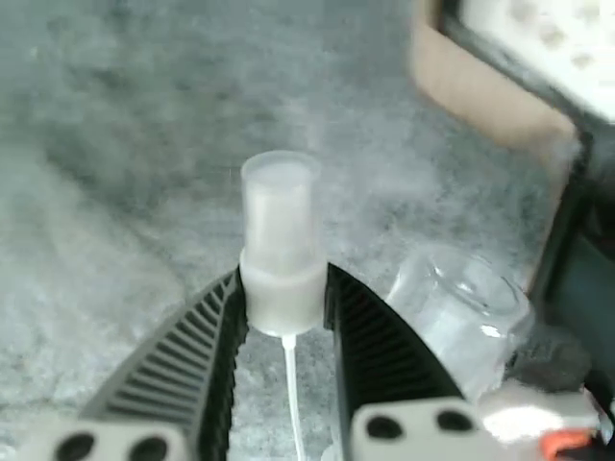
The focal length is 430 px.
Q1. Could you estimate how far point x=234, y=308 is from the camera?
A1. The depth is 4.6 in.

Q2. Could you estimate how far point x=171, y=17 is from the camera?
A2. The depth is 4.2 in.

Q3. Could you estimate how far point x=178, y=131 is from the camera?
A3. The depth is 4.8 in.

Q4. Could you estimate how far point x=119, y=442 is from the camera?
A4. The depth is 2.8 in.

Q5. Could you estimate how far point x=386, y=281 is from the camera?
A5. The depth is 6.3 in.

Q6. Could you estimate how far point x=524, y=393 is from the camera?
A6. The depth is 7.6 in.

